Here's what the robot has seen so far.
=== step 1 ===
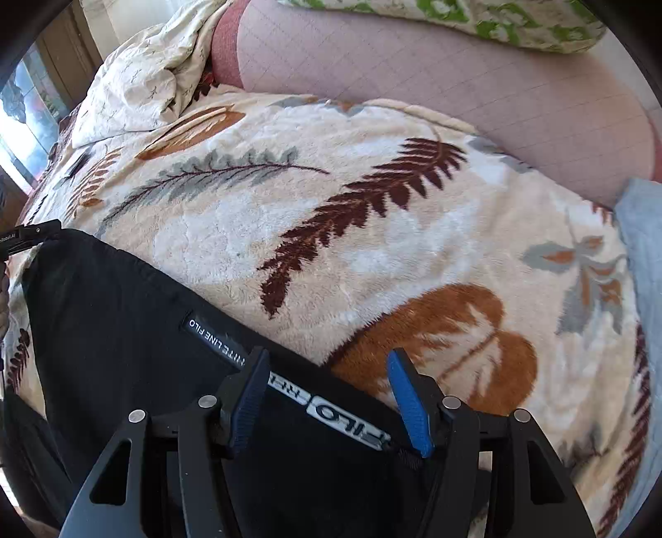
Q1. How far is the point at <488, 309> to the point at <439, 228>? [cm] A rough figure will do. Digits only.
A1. 6

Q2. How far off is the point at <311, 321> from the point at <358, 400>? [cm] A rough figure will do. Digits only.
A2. 5

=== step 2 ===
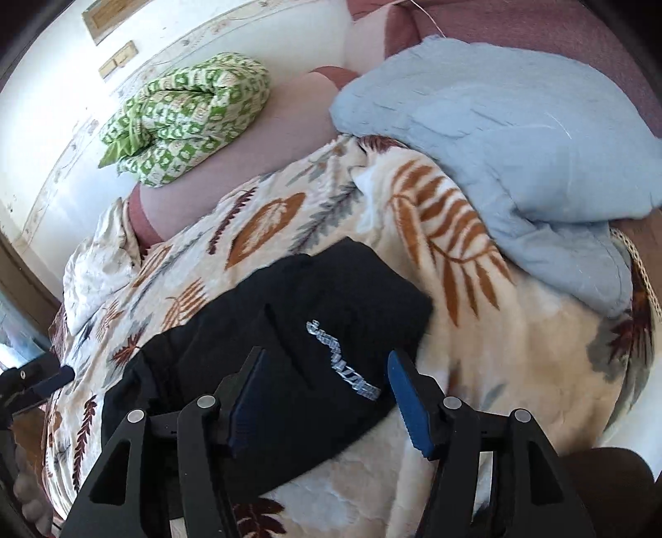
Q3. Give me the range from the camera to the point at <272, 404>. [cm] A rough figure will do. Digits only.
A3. 15

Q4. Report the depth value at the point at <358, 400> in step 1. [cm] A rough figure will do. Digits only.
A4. 11

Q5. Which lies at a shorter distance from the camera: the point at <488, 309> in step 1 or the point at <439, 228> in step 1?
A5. point at <488, 309> in step 1

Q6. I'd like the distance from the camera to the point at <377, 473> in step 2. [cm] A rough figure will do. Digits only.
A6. 12

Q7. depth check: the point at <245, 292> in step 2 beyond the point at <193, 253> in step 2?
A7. Nope

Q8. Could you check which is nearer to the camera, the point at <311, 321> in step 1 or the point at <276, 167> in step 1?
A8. point at <311, 321> in step 1

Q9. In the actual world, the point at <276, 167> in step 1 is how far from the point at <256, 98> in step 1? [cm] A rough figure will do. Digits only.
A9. 18

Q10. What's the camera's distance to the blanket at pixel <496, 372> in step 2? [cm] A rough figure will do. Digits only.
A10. 11

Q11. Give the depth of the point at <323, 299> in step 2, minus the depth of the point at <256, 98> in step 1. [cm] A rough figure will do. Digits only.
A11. -11

